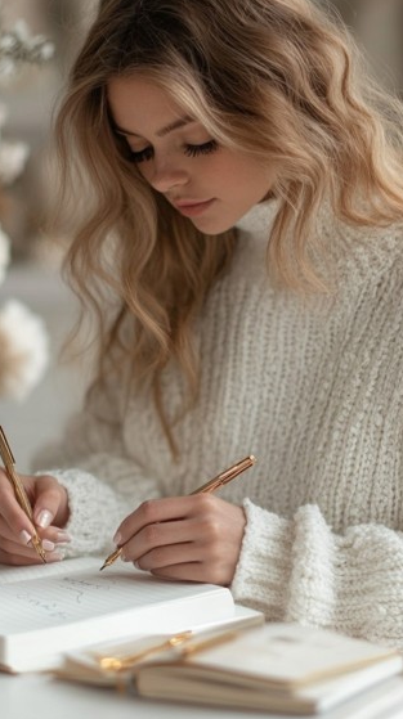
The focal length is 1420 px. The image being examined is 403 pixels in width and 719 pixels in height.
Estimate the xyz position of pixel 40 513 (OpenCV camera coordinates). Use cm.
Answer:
(-15, 15, 136)

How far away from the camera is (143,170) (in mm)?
1518

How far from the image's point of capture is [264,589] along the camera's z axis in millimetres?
1254

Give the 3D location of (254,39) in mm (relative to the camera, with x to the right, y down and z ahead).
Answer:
(52, -318, 1401)

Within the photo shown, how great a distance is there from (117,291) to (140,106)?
11.8 inches

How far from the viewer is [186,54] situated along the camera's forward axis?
4.57 ft

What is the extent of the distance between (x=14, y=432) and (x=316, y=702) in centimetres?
153

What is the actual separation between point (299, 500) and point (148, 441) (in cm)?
22

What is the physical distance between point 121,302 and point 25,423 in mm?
1000

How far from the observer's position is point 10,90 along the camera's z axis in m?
3.05

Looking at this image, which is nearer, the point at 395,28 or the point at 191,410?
the point at 191,410

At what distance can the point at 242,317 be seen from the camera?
5.19ft

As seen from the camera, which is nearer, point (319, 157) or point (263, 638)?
point (263, 638)

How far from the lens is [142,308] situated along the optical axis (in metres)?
1.60

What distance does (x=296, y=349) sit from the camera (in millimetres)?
1529

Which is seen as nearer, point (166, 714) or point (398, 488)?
point (166, 714)

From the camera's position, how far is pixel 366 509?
1422mm

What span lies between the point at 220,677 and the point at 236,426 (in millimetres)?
643

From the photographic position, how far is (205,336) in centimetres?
162

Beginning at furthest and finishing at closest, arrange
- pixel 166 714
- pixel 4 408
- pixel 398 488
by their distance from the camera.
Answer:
pixel 4 408 → pixel 398 488 → pixel 166 714

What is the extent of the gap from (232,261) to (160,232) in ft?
0.30

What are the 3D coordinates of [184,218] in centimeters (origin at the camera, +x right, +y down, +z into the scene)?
(-2, -16, 162)

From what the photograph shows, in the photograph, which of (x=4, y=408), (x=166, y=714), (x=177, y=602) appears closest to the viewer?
(x=166, y=714)
